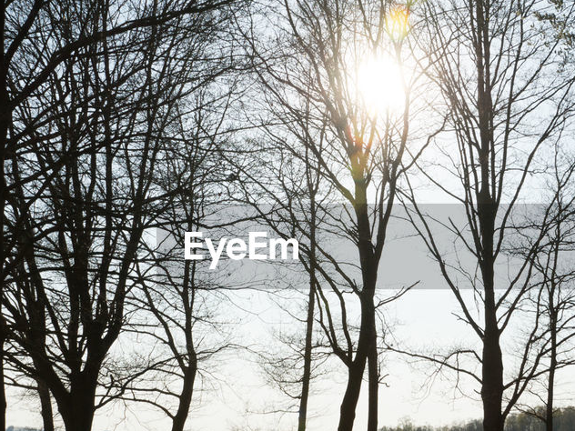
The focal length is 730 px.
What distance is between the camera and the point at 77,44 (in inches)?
302

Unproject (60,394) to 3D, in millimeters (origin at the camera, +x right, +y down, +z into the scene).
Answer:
(-5836, 4632, 18931)

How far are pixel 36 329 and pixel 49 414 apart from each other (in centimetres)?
1857

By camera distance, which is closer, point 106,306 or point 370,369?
point 106,306

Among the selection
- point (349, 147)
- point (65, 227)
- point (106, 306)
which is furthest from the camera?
point (349, 147)

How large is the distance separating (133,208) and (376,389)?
1623 centimetres

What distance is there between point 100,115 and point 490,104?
13.9 metres

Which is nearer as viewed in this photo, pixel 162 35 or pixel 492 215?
pixel 162 35

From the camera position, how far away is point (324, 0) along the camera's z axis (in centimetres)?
1776

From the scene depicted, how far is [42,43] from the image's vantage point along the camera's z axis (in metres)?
12.9

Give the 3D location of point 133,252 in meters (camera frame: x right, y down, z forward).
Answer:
(-1.71, 0.42, 8.22)

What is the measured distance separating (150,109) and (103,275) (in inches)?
74.9

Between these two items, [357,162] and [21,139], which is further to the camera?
[357,162]

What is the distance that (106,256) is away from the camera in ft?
27.5

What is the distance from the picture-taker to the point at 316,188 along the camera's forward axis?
2301cm

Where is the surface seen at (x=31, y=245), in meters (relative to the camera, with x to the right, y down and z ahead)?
(-2.54, 0.31, 7.39)

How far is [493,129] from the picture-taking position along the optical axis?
63.5 feet

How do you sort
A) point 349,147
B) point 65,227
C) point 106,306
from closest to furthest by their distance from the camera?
point 65,227
point 106,306
point 349,147

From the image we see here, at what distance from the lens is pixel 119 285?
12319 mm

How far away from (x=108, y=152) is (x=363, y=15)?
1263 cm

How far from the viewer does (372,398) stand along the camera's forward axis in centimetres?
2254

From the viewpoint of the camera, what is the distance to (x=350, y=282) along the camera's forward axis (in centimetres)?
1830

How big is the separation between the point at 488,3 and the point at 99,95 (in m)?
14.4
